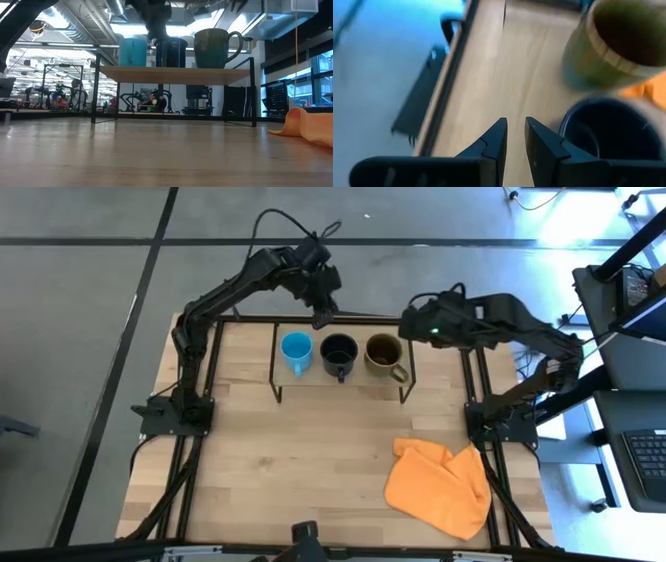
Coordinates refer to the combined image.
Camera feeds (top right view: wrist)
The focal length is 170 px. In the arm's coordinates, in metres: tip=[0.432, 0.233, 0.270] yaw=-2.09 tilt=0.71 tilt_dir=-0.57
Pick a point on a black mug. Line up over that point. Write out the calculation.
Black mug: at (603, 132)
Spot straight below the gripper: (500, 147)
Gap right in the image ≈ 0.130 m
Gap up in the image ≈ 0.011 m
Image right, in the arm's axes = (cos(yaw), sin(yaw)) = (cos(-2.09), sin(-2.09)) = (-0.496, -0.868)
Image up, in the arm's axes = (-sin(yaw), cos(yaw)) = (0.868, -0.496)
Move = gap right * image right + gap up * image up = 0.130 * (-0.496, -0.868) + 0.011 * (0.868, -0.496) = (-0.055, -0.118) m
Goal = tip + move = (0.432, 0.233) + (-0.055, -0.118) = (0.377, 0.115) m
Length of the move = sqrt((-0.055)^2 + (-0.118)^2) = 0.130 m
Already lined up (within 0.02 m)? 0.130 >= 0.02, so no
